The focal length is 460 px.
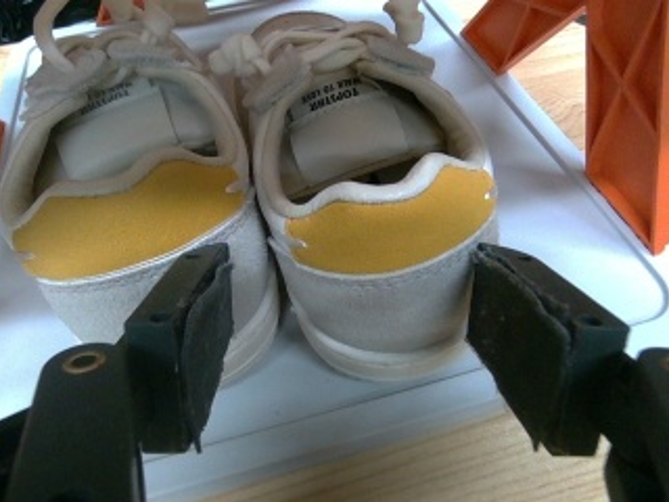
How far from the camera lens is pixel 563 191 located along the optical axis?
17.7 cm

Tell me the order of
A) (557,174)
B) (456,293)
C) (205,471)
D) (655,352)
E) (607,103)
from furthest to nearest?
1. (557,174)
2. (607,103)
3. (205,471)
4. (456,293)
5. (655,352)

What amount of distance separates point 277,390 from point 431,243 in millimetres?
75

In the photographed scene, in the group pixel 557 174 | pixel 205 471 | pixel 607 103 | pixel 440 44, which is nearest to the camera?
pixel 205 471

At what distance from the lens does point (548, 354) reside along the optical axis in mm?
73

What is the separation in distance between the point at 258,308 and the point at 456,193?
55mm

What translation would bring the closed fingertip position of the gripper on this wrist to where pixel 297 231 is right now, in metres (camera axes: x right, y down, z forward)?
(-0.011, -0.012, -0.014)

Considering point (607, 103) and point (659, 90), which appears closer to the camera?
point (659, 90)

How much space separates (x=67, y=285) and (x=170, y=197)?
0.035 metres

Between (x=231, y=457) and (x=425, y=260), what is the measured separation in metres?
0.081

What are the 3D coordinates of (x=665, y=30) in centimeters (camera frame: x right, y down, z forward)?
(9.5, -6.3, 13.5)

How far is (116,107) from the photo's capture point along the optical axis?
12.2 centimetres

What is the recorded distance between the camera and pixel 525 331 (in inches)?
3.09

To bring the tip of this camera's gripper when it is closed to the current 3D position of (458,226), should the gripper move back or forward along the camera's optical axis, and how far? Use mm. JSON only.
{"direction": "back", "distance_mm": 28}

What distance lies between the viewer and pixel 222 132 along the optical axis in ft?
0.323

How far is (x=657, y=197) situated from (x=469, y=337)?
0.322 feet

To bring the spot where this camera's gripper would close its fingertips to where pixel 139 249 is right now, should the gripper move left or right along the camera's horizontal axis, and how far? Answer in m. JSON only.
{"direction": "left", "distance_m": 0.041}

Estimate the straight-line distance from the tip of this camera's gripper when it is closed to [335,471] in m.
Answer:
0.058

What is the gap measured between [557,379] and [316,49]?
8.6 cm

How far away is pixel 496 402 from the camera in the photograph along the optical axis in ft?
0.446

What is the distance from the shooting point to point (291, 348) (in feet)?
0.470

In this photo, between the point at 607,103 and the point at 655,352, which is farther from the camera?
the point at 607,103

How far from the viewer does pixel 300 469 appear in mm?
130

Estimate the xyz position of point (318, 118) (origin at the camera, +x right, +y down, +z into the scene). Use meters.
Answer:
(-0.004, -0.032, 0.108)

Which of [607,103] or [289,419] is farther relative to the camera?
[607,103]

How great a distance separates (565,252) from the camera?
6.36 inches

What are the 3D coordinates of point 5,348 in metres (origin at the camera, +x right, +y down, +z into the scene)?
(-0.109, 0.032, 0.142)
